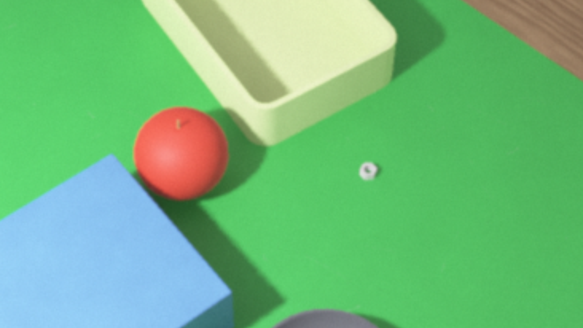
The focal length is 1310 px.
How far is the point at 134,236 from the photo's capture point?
1057 millimetres

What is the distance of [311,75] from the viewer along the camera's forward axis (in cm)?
122.3

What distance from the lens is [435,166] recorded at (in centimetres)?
117.0

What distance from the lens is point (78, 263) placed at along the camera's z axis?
104.3 cm

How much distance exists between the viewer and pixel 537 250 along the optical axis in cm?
112.2

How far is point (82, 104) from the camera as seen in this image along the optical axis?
1206 mm

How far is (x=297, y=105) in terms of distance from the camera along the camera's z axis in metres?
1.155

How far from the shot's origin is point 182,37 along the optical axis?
121.6 cm

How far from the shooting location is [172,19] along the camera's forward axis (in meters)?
1.217
